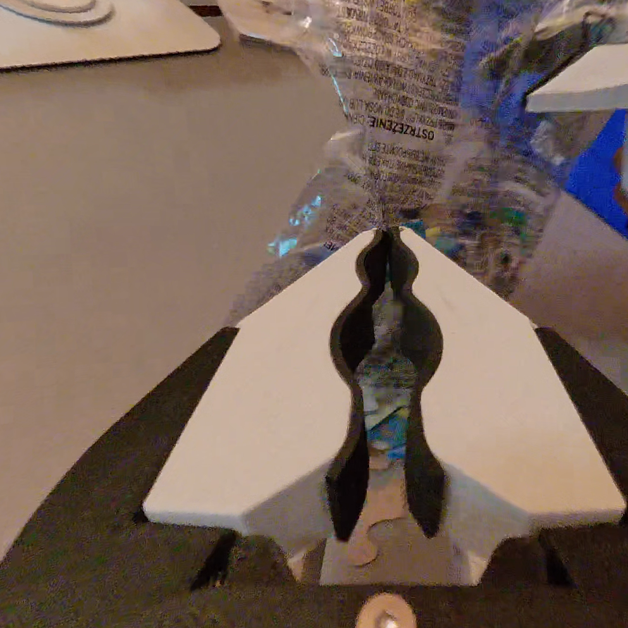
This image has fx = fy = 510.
Would you say the spot at (122, 258) or the spot at (77, 435) is farther from the camera? That would be the spot at (122, 258).
Would you say the spot at (169, 12) or the spot at (131, 99) is farther from the camera? That would be the spot at (169, 12).
Would you say the spot at (200, 81) or the spot at (518, 539) is farther from the camera? That would be the spot at (200, 81).
How far away does the spot at (188, 272) sit from the point where this was shot? I need it in centimetres. Its depth is about 29.7 centimetres.
Now find how far the spot at (131, 99) is from the spot at (77, 435). I need it in centimetres. 25.3 centimetres or so.
